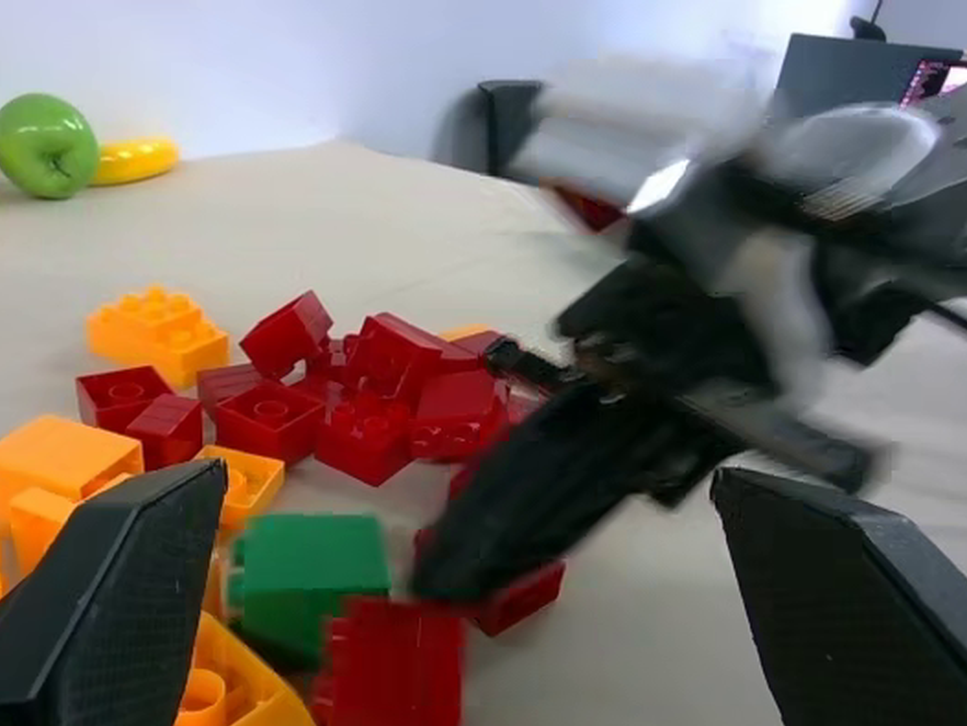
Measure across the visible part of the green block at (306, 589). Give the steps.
Physical size: about 4.1 cm
Edge pixels: (228, 588), (388, 591)
Apparent size = sqrt((388 - 228)^2 + (591 - 588)^2) = 160 px
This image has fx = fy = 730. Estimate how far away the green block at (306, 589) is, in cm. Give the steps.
Depth = focal length * physical size / apparent size = 730 * 4.1 / 160 = 18.7 cm
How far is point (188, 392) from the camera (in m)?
0.334
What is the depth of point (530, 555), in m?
0.168
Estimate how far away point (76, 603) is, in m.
0.064
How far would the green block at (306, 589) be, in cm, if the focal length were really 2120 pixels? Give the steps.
Depth = focal length * physical size / apparent size = 2120 * 4.1 / 160 = 54.3 cm
